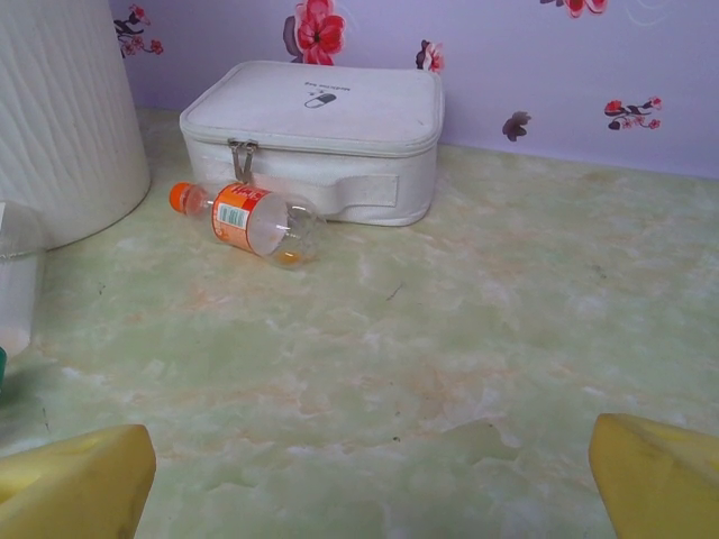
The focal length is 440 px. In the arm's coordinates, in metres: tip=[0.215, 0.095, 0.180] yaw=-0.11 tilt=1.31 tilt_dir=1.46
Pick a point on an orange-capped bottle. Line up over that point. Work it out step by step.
Orange-capped bottle: at (278, 227)
Where the gripper would land: below the image
Offset right in the image ≈ -0.073 m
Offset up in the image ≈ 0.262 m
Image right, in the arm's axes = (cos(yaw), sin(yaw)) = (cos(-0.11), sin(-0.11)) = (0.994, -0.110)
Image up, in the arm's axes = (-sin(yaw), cos(yaw)) = (0.110, 0.994)
Move = offset right × image right + offset up × image up = -0.073 × (0.994, -0.110) + 0.262 × (0.110, 0.994) = (-0.044, 0.268) m
Goal = tip + move = (0.215, 0.095) + (-0.044, 0.268) = (0.171, 0.363) m
Length of the move = √((-0.044)² + 0.268²) = 0.272 m
Lined up to begin with (within 0.02 m)? 0.272 ≥ 0.02, so no
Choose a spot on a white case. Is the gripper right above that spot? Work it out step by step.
White case: at (343, 137)
Where the gripper would land: below the image
Offset right in the image ≈ -0.018 m
Offset up in the image ≈ 0.328 m
Image right, in the arm's axes = (cos(yaw), sin(yaw)) = (cos(-0.11), sin(-0.11)) = (0.994, -0.110)
Image up, in the arm's axes = (-sin(yaw), cos(yaw)) = (0.110, 0.994)
Move = offset right × image right + offset up × image up = -0.018 × (0.994, -0.110) + 0.328 × (0.110, 0.994) = (0.018, 0.328) m
Goal = tip + move = (0.215, 0.095) + (0.018, 0.328) = (0.233, 0.423) m
Length of the move = √(0.018² + 0.328²) = 0.328 m
Lined up (within 0.02 m)? 0.328 ≥ 0.02, so no
